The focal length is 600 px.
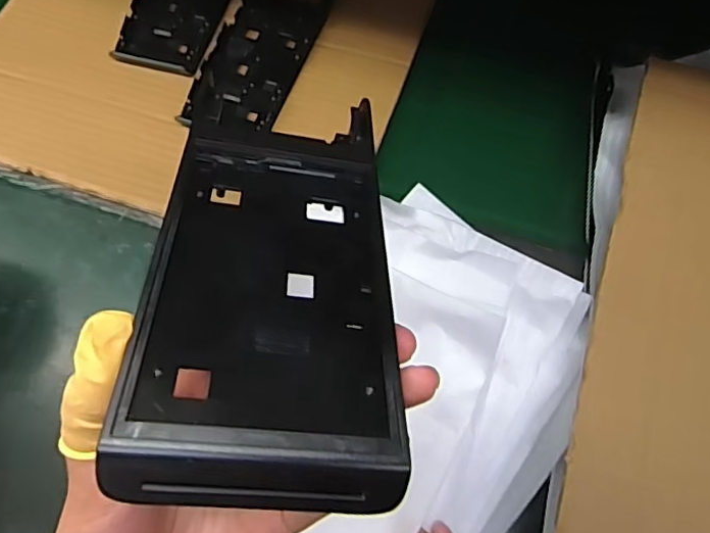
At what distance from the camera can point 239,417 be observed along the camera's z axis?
158mm

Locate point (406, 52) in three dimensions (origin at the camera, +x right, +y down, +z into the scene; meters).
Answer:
(0.046, -0.192, 0.536)

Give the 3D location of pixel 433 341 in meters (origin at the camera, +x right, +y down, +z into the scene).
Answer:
(0.050, 0.048, 0.382)

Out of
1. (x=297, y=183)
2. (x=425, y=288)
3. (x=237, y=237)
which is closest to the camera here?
(x=237, y=237)

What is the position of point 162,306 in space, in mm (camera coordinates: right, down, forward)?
(-56, 12, 174)

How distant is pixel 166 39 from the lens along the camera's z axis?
53.7 cm

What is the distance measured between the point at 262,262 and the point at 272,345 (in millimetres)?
34

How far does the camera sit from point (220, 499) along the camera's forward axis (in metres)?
0.15

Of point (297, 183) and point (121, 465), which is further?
point (297, 183)

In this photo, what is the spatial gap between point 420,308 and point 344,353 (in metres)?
0.21

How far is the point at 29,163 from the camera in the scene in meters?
0.50

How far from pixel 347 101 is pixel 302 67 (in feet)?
0.18

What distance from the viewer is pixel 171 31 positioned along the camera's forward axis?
54.0 cm

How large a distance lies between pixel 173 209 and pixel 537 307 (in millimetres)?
263

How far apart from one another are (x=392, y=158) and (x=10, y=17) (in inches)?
15.16

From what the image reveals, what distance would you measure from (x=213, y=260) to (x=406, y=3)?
17.35 inches

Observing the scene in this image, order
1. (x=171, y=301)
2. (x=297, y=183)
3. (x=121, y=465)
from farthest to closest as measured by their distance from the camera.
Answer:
1. (x=297, y=183)
2. (x=171, y=301)
3. (x=121, y=465)

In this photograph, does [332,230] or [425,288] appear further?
[425,288]

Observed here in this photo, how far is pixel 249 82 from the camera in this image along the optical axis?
1.688ft

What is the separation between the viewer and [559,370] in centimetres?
39.5

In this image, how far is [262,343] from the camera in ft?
0.58

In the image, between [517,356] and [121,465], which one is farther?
[517,356]

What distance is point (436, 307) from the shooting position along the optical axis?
1.251 ft
